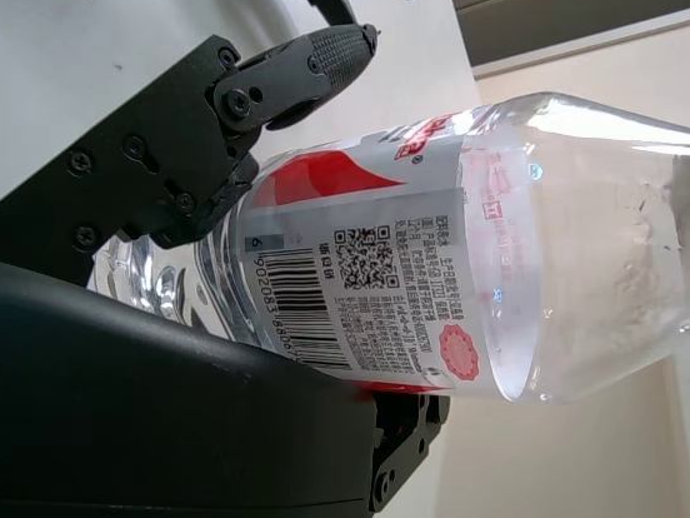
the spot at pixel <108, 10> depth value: 22.7 centimetres
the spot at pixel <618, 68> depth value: 79.1 centimetres
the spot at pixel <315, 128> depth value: 37.5 centimetres
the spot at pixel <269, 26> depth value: 33.0 centimetres
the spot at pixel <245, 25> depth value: 31.0 centimetres
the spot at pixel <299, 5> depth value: 36.0 centimetres
